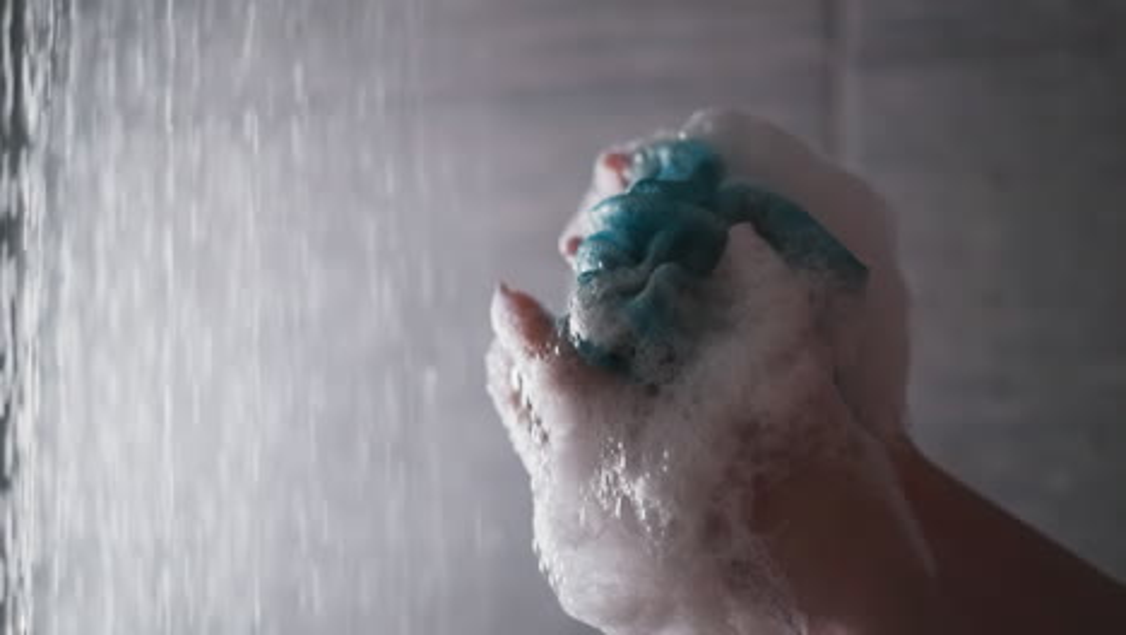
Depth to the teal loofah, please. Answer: about 24.7 inches
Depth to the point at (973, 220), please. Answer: about 30.1 inches
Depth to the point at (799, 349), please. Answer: about 25.0 inches
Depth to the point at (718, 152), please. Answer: about 27.2 inches
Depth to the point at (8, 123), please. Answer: about 29.0 inches
